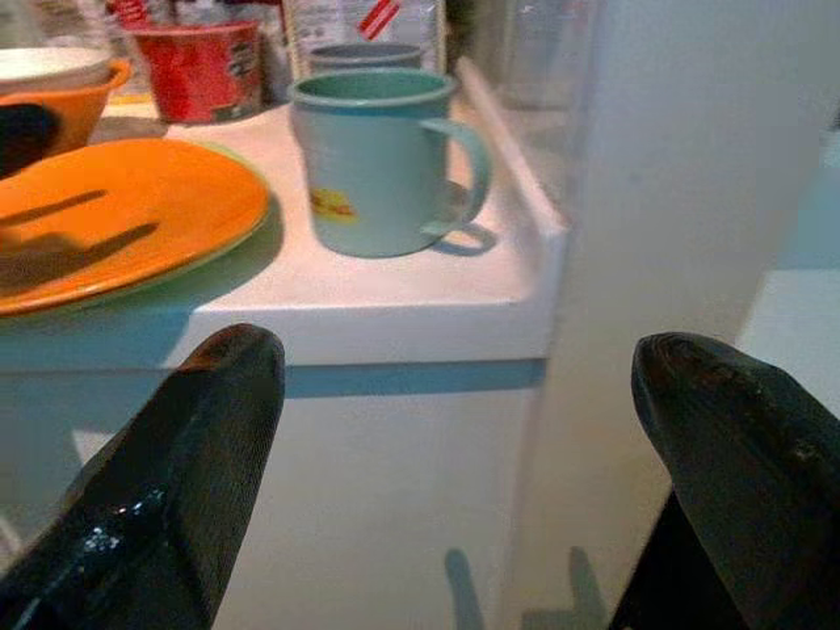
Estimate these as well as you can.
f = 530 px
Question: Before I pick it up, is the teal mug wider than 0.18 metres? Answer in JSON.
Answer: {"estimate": false}

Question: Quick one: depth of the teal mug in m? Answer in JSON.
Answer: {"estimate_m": 0.249}

